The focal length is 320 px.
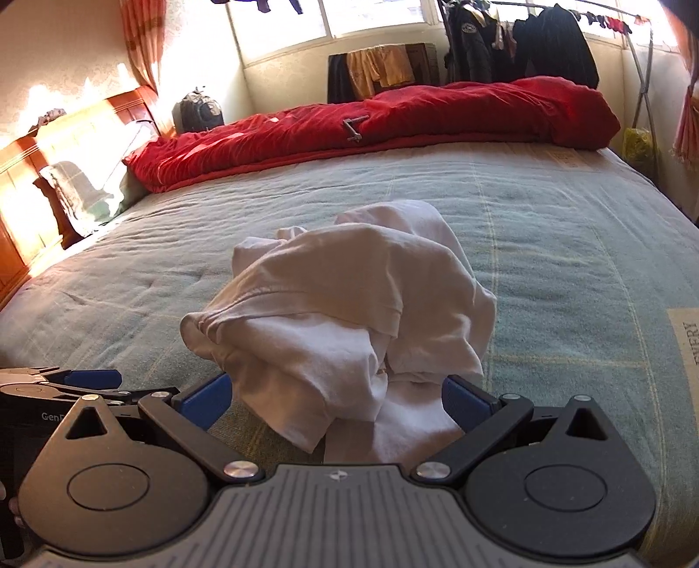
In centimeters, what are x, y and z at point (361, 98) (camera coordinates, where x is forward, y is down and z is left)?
(165.5, -118.5, -13.5)

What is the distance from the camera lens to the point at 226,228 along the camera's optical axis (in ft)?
1.919

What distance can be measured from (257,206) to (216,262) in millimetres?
232

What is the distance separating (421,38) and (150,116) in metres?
1.895

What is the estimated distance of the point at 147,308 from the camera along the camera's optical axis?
413 millimetres

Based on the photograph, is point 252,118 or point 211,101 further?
point 211,101

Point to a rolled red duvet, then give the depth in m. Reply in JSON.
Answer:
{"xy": [393, 117], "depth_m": 0.756}

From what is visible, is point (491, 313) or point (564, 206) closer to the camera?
point (491, 313)

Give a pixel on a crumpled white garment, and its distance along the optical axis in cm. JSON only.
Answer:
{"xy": [349, 306], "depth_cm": 20.9}

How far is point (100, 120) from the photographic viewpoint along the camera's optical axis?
1.078 m

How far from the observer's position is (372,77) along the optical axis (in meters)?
1.541

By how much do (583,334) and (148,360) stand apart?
1.447ft

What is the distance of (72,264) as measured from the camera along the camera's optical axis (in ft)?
2.346

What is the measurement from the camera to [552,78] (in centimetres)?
64.2

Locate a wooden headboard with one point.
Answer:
(26, 174)

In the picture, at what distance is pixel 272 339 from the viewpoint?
185 millimetres

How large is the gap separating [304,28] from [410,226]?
2.672 m

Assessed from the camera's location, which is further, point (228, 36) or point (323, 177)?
point (228, 36)

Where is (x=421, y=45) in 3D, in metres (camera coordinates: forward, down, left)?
(1.391, -1.449, -0.474)

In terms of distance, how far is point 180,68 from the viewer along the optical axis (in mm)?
1566

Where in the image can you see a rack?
[647,64]

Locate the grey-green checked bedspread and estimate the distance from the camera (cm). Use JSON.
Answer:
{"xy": [568, 244], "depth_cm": 32.4}
